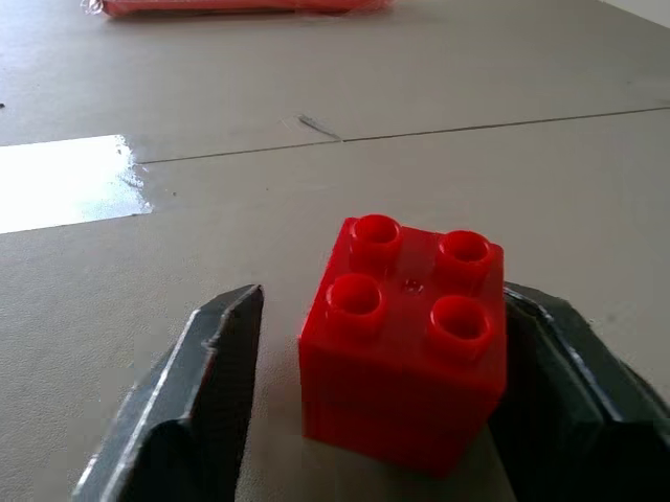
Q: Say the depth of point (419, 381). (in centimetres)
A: 6.7 cm
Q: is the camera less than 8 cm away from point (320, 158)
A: nope
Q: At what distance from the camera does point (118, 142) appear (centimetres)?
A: 18.5 cm
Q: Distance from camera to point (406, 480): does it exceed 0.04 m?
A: yep
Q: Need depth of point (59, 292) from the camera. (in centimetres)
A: 12.0 cm
